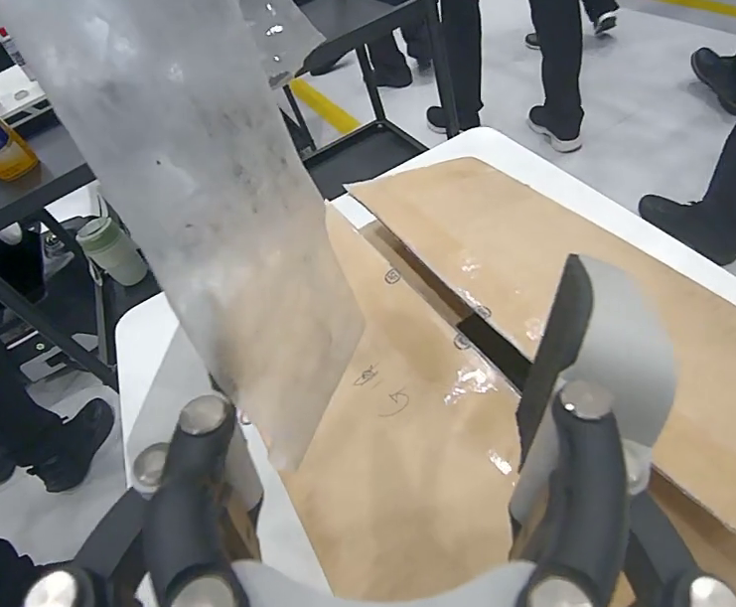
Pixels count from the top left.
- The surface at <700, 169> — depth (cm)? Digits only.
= 126.4
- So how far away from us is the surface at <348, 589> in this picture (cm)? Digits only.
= 20.6
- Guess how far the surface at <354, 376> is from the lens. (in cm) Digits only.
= 25.9
